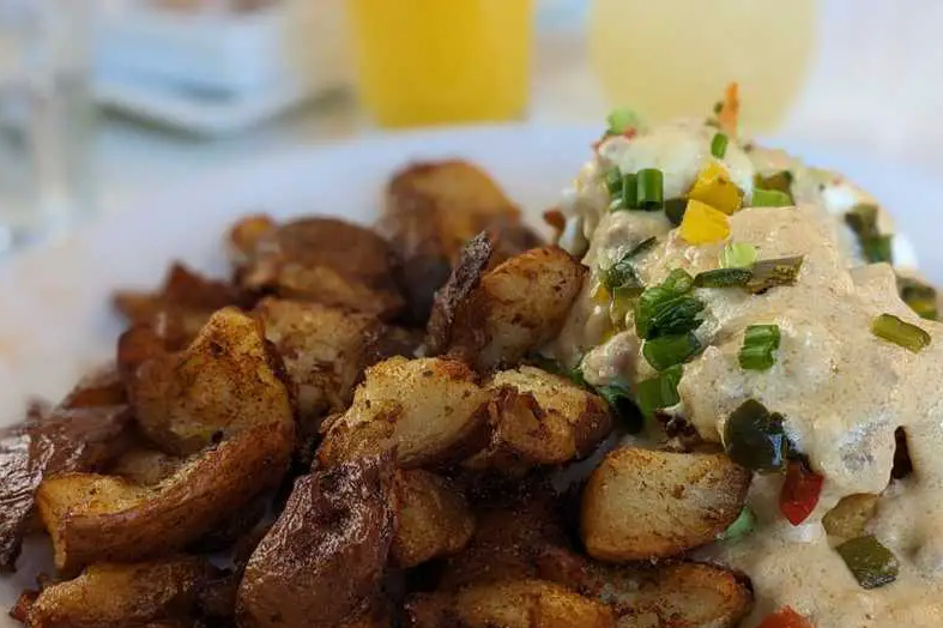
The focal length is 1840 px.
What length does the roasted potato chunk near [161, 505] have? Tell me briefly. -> 4.5 cm end to end.
